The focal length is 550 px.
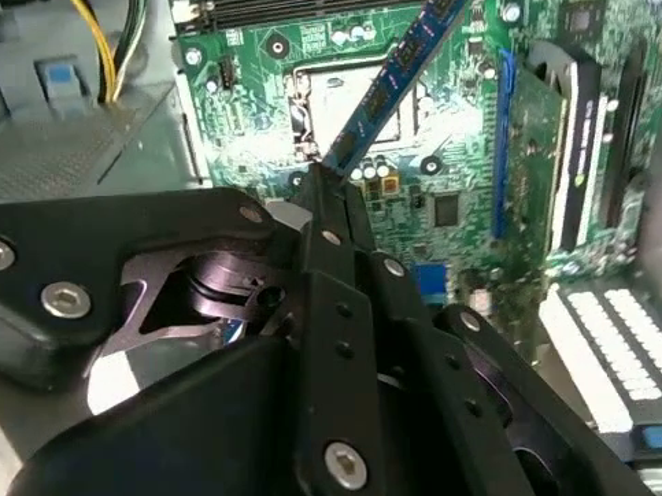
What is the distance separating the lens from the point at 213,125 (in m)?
0.292

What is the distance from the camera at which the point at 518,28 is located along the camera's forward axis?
0.269 meters

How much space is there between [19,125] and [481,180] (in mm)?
248

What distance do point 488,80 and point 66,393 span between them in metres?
0.263

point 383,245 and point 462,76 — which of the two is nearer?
point 462,76

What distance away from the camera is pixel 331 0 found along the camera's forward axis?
0.256 m

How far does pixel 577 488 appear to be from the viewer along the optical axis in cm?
9.6

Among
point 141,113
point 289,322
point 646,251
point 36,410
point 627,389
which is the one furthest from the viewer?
point 646,251

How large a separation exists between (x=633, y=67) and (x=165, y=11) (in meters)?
0.235

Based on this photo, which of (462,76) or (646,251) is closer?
(462,76)

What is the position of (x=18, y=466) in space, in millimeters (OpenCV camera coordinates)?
(-37, 26, 62)

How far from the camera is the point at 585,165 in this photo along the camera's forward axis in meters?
0.234

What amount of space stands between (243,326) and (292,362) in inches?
1.48

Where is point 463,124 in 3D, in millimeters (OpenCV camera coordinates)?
(71, -67, 296)

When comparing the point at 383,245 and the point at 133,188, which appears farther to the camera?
the point at 383,245

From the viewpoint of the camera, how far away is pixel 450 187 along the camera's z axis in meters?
0.317

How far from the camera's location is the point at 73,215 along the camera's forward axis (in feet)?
0.284

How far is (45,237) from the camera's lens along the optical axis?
79mm

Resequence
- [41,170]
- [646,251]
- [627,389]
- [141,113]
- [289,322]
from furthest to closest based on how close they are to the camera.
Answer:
[646,251] > [627,389] > [141,113] > [41,170] > [289,322]

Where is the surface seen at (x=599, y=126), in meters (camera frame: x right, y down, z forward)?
(0.135, -0.061, 0.283)

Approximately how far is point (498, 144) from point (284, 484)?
0.872 feet

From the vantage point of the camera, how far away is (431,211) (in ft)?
1.067

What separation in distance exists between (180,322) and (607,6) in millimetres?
261
